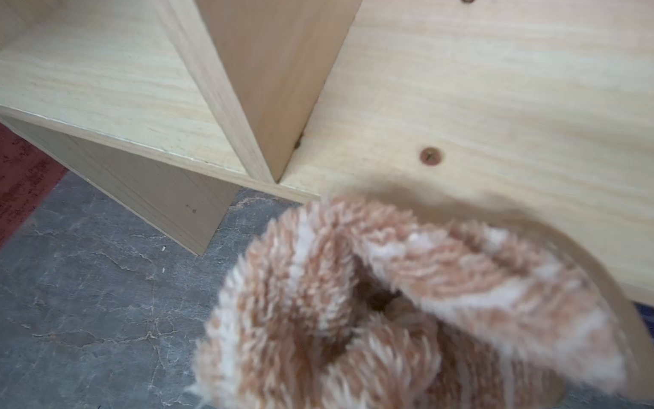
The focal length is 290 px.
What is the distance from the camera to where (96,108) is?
0.149 m

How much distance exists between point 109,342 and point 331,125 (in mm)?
391

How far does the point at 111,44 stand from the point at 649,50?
26.3 cm

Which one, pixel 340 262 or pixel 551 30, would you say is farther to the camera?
pixel 551 30

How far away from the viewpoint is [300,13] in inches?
3.94

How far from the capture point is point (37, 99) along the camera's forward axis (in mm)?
158

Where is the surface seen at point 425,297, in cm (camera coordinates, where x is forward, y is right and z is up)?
(6.5, 2.3, -2.0)

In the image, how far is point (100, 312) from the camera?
1.208 ft

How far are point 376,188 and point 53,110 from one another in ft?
0.543

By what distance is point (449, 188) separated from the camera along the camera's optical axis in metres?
0.099

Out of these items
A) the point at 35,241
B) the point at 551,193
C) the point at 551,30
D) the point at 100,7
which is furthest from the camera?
the point at 35,241

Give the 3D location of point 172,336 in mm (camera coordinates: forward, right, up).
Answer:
(340, -179, -145)

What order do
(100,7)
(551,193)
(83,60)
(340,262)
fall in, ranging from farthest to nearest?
1. (100,7)
2. (83,60)
3. (551,193)
4. (340,262)

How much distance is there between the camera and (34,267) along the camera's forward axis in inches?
16.29

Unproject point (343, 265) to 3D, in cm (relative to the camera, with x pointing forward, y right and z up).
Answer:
(6.9, 0.4, -1.4)

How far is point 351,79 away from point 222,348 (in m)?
0.110

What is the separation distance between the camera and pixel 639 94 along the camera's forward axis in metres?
0.107

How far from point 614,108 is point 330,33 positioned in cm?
11.5

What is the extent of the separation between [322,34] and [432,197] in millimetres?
75

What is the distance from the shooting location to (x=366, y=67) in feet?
0.435

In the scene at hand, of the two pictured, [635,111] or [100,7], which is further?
[100,7]

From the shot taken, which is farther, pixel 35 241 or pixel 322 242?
pixel 35 241

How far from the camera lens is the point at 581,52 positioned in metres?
0.120
